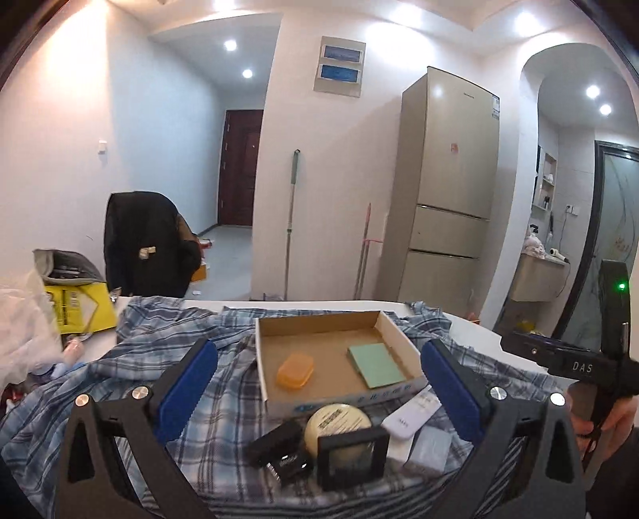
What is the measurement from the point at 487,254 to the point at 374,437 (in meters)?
1.788

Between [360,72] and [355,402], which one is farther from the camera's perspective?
[360,72]

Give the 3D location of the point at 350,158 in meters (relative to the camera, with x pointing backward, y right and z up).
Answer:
(-1.536, 0.208, 0.751)

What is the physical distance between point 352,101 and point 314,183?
65.9 centimetres

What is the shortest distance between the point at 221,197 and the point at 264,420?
4.414 metres

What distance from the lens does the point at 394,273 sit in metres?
1.461

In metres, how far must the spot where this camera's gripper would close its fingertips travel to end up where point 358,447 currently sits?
0.162

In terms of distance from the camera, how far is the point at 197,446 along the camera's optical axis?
0.199 metres

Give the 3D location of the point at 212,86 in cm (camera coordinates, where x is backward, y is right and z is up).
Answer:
(-267.2, -161.5, 275.7)

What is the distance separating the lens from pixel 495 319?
1.580 meters

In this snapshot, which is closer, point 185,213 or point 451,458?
point 451,458

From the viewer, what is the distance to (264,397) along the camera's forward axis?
249mm

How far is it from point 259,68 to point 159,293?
2.954m

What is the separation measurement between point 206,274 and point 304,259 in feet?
3.649

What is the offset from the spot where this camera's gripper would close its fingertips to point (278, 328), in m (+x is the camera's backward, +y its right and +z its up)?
(-0.288, -0.073, -0.069)

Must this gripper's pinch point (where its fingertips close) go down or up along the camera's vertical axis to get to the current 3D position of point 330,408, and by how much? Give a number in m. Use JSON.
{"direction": "down", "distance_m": 0.120}

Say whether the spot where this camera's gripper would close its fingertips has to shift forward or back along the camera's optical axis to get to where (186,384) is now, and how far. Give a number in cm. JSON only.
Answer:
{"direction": "back", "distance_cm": 5.7}

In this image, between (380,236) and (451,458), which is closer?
(451,458)

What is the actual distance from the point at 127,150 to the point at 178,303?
1.998 m

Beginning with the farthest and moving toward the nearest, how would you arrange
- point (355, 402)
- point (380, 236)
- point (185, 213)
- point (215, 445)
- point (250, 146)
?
point (250, 146) > point (185, 213) > point (380, 236) > point (355, 402) > point (215, 445)

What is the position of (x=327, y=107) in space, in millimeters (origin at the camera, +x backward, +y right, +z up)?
(-1401, 51, 1093)

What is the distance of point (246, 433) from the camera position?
0.236m

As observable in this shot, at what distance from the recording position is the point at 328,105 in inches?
54.87

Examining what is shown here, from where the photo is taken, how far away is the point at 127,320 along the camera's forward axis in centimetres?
34.9

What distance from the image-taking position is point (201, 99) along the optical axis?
8.248ft

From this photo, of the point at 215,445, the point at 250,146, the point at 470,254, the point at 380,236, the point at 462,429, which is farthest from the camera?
the point at 250,146

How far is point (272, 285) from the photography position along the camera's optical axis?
1.825 m
